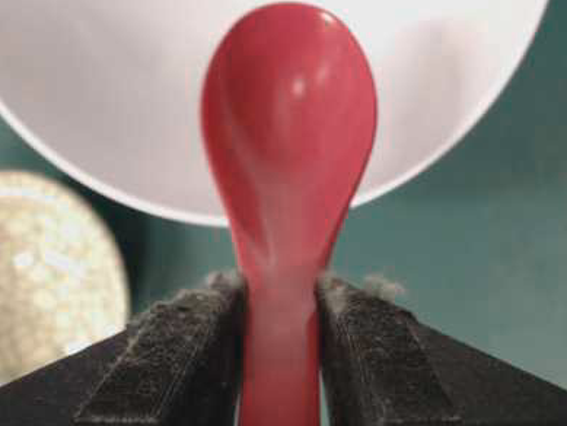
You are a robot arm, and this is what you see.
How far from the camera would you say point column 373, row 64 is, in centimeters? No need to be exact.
26
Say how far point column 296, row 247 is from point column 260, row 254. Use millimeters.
7
